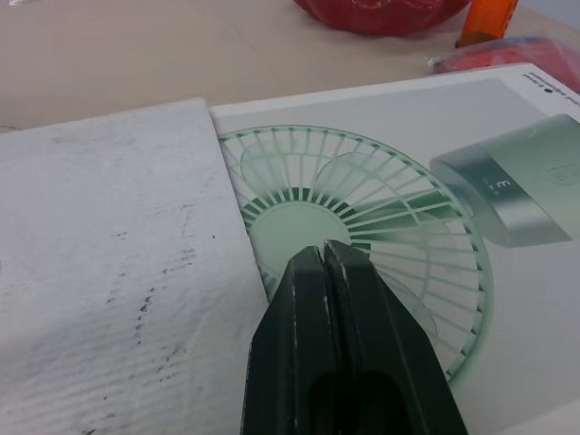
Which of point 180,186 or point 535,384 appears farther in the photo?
point 180,186

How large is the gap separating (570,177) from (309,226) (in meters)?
0.101

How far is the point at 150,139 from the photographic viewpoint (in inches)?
5.08

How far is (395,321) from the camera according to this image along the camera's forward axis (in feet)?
0.220

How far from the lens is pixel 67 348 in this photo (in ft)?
0.270

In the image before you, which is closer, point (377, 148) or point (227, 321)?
point (227, 321)

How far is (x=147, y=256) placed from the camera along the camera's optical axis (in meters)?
0.100

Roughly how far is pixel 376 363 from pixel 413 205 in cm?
7.0

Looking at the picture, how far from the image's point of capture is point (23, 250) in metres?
0.096

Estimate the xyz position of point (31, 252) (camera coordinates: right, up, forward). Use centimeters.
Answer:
(-6.8, -0.9, 9.6)

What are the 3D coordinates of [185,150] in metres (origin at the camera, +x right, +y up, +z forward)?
(-0.035, 0.023, 0.127)

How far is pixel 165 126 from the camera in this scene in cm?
13.4

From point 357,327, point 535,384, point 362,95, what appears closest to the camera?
point 357,327

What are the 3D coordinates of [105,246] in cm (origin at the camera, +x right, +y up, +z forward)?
(-5.0, -0.8, 10.0)

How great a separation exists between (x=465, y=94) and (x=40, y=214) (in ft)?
0.591

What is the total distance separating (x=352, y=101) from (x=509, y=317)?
0.332 ft

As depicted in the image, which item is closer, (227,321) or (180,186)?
(227,321)

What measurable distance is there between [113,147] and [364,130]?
91mm

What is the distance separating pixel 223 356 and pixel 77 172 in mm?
78

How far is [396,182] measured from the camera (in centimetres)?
12.5

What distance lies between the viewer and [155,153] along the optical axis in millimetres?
125

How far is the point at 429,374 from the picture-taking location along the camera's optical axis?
6.0 centimetres

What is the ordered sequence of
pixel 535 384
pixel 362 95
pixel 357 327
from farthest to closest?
pixel 362 95
pixel 535 384
pixel 357 327
